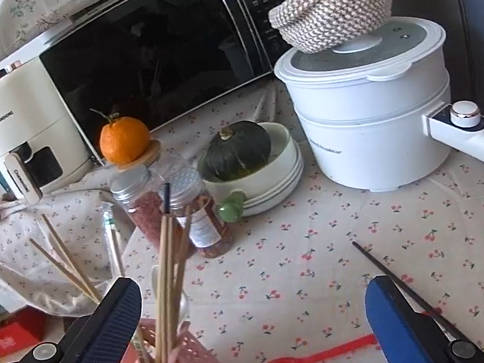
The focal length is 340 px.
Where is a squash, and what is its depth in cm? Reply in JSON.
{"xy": [246, 156], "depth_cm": 47.6}
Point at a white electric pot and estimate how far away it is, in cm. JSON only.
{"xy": [369, 129], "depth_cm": 36.9}
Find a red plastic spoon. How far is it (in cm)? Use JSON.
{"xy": [313, 361], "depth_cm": 29.6}
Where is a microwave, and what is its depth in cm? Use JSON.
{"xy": [153, 67], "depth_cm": 55.4}
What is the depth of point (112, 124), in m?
0.492
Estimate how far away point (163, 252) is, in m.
0.223
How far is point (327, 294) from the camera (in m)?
0.354
